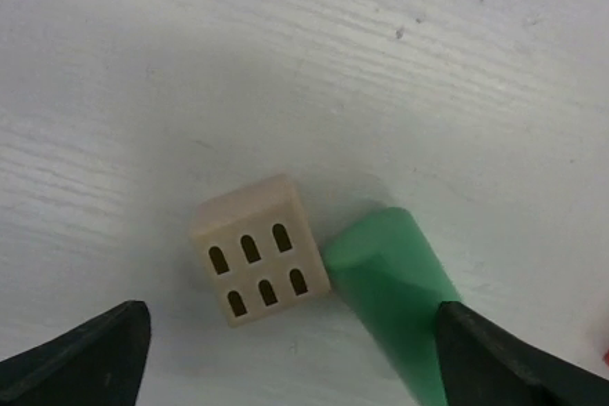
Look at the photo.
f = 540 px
Question: If a laser pointer's dot moved from the tan cube at column 260, row 250 to the green rounded block at column 394, row 300 on a screen displaying this picture, would it travel left or right?
Answer: right

Question: To start with the leftmost of the two items in the image, which should the arm pick up, the tan cube at column 260, row 250 or the green rounded block at column 394, row 300?
Answer: the tan cube

